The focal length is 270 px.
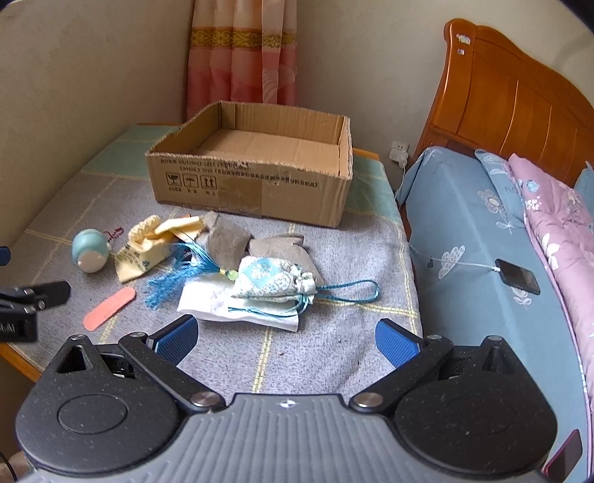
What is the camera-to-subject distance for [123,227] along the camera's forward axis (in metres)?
0.32

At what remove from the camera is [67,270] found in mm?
256

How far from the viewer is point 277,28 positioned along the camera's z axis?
2.108 feet

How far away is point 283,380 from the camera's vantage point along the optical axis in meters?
0.22

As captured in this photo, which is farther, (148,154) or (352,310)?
(148,154)

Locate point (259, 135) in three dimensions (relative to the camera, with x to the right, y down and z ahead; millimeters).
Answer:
(-55, -228, 496)

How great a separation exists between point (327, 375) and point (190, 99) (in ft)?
2.90

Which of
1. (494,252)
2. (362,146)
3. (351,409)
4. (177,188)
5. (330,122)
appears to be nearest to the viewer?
(351,409)

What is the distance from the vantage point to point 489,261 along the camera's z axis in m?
0.54

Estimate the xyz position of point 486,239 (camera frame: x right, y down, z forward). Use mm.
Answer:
(527, -41, 594)

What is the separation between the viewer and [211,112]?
452 mm

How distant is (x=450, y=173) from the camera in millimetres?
810

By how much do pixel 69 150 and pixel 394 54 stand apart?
1.21 meters

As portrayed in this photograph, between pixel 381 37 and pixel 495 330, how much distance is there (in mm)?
1145

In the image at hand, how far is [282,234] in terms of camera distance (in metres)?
0.31

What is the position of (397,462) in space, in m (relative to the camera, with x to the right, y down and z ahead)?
(0.018, 0.035, 0.034)

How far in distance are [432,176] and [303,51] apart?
29.42 inches

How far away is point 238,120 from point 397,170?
1039mm

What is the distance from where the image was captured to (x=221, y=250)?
0.877 feet

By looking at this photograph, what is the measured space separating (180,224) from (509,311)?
0.63 m

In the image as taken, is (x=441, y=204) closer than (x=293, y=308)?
No

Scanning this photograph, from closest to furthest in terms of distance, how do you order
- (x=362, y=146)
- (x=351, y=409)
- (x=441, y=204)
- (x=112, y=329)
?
(x=351, y=409) < (x=112, y=329) < (x=441, y=204) < (x=362, y=146)

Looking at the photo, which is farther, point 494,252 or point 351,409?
point 494,252
